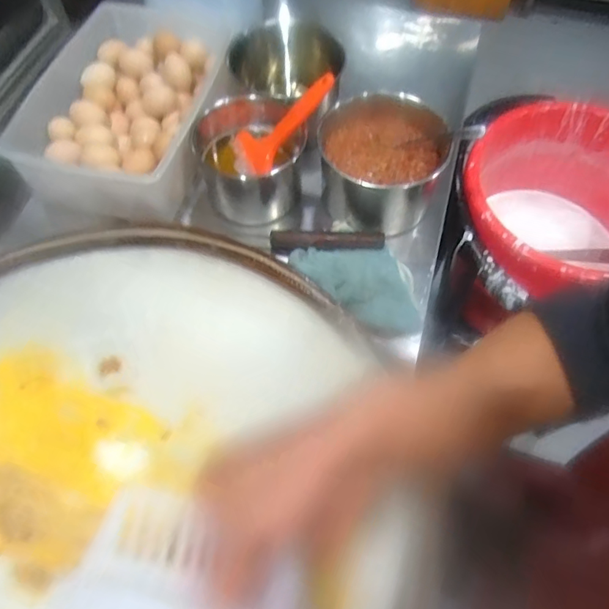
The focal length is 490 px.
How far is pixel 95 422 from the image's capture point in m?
0.531

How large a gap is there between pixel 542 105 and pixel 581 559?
799 millimetres

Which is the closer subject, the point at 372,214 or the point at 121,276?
the point at 121,276

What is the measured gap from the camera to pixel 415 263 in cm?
70.1

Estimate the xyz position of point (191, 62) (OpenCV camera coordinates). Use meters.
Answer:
(-0.177, -0.378, 0.773)

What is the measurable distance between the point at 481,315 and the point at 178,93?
0.701m

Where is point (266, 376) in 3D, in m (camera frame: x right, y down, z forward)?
(-0.041, 0.077, 0.530)

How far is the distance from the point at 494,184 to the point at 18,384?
0.888 meters

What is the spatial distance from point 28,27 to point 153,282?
0.796 metres

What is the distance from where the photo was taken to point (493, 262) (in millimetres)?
769

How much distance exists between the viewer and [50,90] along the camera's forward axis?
0.775 metres

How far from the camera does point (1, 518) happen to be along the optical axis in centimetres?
47.9

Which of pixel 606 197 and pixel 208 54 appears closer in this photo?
pixel 208 54

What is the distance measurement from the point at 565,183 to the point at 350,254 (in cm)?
56.6

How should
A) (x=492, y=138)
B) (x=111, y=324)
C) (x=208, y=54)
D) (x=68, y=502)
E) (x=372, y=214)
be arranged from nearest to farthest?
(x=68, y=502) < (x=111, y=324) < (x=372, y=214) < (x=208, y=54) < (x=492, y=138)

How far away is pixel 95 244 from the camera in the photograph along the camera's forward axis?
61.6cm

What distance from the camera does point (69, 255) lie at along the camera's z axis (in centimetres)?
61.0

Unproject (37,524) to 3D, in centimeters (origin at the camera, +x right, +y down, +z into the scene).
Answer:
(-25.8, 21.3, 47.7)

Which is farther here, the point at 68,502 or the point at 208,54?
the point at 208,54

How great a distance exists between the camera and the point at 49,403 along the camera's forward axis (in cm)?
54.4

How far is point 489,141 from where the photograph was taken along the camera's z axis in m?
0.911

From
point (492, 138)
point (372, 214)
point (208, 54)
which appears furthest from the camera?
point (492, 138)

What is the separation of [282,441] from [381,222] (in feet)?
1.116
